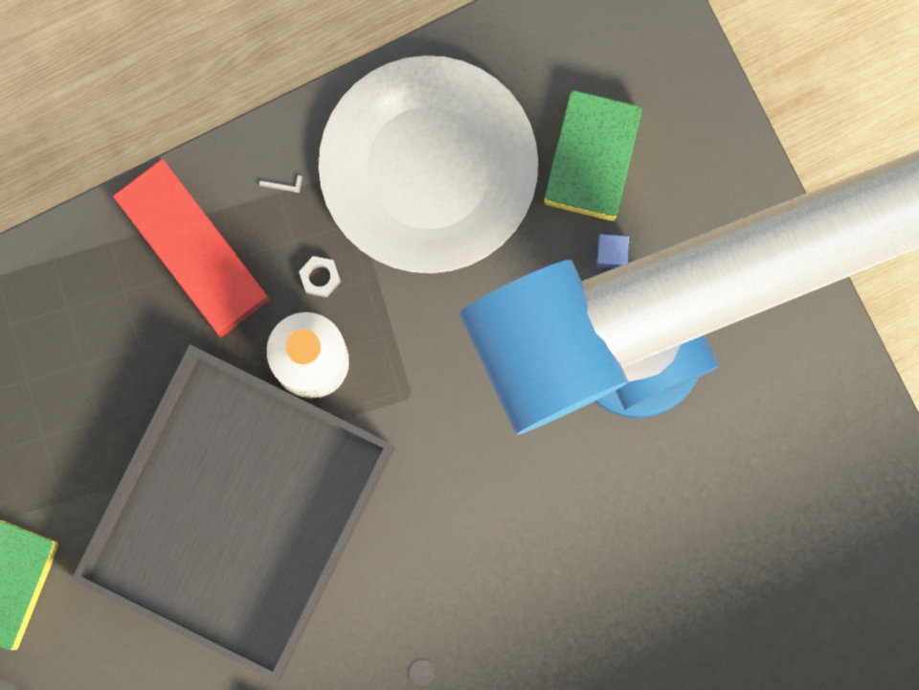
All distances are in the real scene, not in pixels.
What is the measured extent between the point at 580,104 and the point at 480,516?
0.378 meters

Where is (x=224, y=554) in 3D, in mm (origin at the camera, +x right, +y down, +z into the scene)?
(-210, 187, 2714)

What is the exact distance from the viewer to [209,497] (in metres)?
2.719

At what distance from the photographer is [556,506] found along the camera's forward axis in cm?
272.2

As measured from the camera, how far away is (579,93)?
2721 millimetres

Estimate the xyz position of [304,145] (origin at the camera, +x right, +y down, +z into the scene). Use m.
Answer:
(-0.140, -0.180, 2.752)

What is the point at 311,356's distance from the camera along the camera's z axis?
2590mm

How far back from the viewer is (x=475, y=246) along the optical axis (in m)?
2.724

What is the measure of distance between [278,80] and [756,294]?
1.496m

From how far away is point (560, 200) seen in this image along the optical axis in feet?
8.898

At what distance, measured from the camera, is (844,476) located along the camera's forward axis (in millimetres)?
2725

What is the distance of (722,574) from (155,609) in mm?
506

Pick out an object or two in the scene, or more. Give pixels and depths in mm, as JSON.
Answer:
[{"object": "bin", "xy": [234, 513], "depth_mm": 2718}, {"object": "block", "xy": [191, 247], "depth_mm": 2708}]

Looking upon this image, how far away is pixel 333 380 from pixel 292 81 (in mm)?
1002

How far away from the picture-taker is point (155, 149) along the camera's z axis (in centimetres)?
358.3

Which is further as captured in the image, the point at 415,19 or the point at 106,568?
the point at 415,19

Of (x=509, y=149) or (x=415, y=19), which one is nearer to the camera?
(x=509, y=149)
